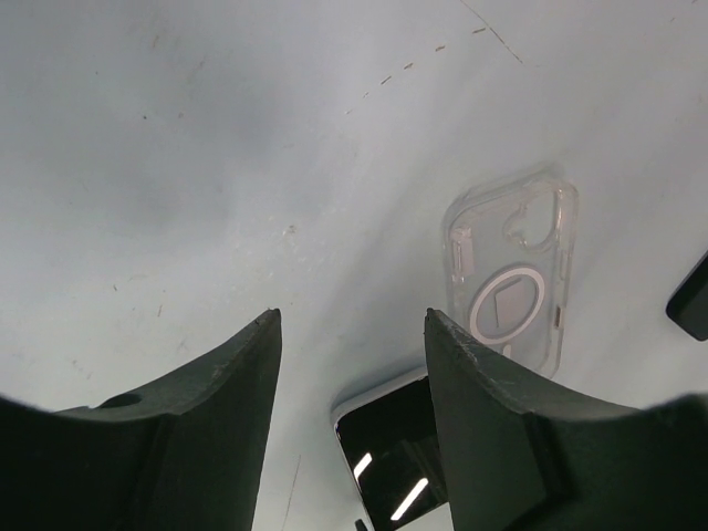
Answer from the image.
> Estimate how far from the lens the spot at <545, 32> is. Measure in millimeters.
187 mm
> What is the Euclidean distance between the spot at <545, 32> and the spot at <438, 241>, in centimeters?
10.4 cm
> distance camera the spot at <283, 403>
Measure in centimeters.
22.3 cm
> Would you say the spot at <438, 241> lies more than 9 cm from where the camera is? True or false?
true
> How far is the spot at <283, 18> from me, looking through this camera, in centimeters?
14.7 cm
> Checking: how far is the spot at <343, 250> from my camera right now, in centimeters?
19.6 cm
